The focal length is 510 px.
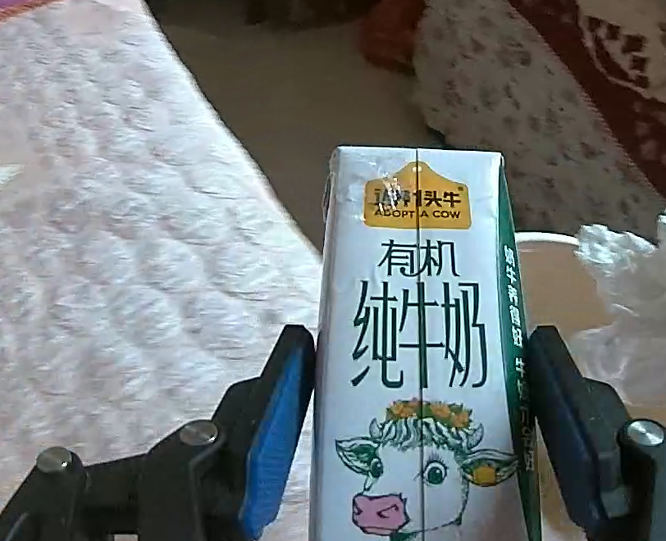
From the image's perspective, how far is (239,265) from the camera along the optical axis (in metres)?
0.261

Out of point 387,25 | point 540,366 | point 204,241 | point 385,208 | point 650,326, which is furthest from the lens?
point 387,25

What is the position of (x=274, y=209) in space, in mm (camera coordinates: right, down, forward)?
(-34, -35, 288)

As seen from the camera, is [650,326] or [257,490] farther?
[650,326]

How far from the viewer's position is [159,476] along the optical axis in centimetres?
7.1

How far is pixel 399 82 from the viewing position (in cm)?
115.9

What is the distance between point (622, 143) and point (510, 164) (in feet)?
0.915

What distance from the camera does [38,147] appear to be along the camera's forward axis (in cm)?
31.4

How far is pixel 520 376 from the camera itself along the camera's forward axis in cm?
10.2

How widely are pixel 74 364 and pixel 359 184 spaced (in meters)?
0.178

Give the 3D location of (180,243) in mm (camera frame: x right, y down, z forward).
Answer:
(-84, -13, 268)

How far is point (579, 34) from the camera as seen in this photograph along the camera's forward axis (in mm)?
546

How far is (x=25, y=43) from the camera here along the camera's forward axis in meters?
0.410

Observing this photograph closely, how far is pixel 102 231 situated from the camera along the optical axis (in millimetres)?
271

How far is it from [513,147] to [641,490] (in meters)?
0.805

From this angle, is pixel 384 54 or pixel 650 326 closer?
pixel 650 326

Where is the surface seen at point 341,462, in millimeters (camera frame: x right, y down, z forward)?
(1, 39, 97)

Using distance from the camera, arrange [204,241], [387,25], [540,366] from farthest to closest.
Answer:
1. [387,25]
2. [204,241]
3. [540,366]

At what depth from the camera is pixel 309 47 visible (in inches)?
49.42

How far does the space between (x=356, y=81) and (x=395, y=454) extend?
1174mm

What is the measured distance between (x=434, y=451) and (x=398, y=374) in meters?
0.018

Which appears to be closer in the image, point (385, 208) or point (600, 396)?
point (600, 396)

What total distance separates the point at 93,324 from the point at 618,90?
2.013 ft
